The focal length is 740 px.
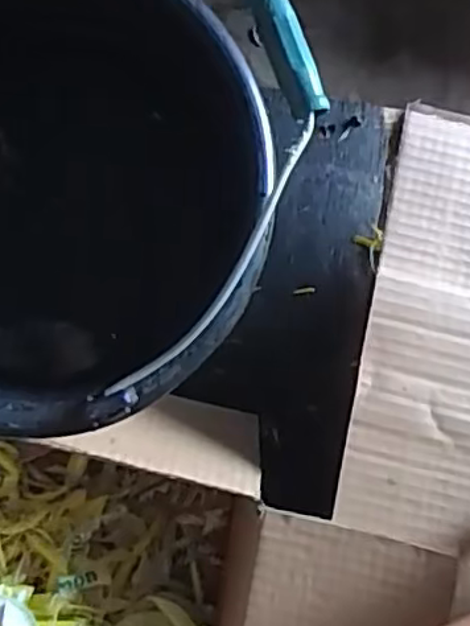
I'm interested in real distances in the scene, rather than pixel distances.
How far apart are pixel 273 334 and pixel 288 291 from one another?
1.52 inches

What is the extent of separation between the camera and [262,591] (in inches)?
18.60

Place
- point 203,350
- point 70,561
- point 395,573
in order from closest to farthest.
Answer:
point 203,350 < point 395,573 < point 70,561

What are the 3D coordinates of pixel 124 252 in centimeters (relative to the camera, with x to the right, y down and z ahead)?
(-10.0, -5.5, 66.2)

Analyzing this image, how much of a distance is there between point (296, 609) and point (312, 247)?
280 mm

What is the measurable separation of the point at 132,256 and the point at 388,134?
0.251m

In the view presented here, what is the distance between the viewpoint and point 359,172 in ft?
2.075

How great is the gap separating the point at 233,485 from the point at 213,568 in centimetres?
14.7

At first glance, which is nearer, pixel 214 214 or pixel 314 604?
pixel 314 604

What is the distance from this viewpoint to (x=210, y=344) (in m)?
0.394

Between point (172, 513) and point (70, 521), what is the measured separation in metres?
0.080

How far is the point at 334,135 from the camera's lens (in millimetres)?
632

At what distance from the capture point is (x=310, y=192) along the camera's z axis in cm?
62.7

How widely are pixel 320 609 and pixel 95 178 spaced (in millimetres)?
373

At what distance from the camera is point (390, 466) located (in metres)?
0.486

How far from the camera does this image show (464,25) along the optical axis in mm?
1376

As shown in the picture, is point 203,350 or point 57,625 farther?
point 57,625

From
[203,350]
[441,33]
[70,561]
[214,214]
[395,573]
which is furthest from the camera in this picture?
[441,33]

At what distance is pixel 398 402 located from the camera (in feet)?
1.605

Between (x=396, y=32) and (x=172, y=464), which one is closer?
(x=172, y=464)

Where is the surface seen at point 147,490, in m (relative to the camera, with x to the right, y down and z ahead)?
(-0.069, 0.135, 0.585)

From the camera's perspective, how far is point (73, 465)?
56.1 centimetres

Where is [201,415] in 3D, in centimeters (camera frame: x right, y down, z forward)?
(-2.6, 7.5, 56.6)
